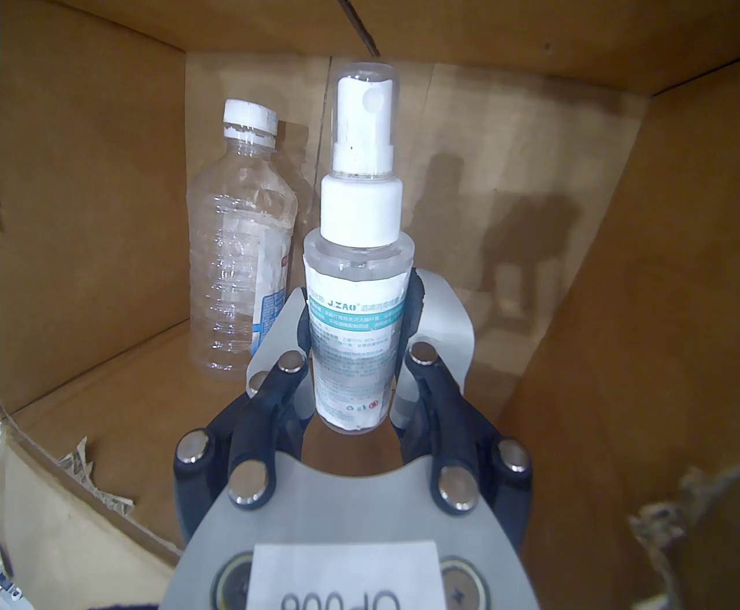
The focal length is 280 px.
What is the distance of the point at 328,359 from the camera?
10.8cm

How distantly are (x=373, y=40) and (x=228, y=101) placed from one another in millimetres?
83

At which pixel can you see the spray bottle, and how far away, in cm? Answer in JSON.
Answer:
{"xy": [354, 341], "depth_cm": 9.8}

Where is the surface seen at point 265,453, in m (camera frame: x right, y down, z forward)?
(-0.021, 0.036, 0.064)

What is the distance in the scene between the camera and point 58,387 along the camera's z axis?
170mm

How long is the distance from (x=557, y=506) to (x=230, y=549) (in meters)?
0.132

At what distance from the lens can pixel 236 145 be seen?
0.159m

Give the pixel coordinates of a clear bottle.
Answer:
(240,271)

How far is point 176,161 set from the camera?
0.211m

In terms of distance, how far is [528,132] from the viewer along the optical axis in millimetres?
140

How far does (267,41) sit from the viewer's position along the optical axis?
152mm

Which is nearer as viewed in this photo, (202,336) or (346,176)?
(346,176)

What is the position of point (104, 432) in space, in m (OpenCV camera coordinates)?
(-0.144, 0.078, 0.153)

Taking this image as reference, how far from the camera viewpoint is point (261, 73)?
174 millimetres

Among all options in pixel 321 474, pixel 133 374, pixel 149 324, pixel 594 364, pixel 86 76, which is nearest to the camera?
pixel 321 474

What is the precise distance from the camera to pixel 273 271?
181 millimetres

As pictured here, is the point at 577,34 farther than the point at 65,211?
No

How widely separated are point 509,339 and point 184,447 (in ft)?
0.607

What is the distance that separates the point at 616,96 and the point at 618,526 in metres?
0.184
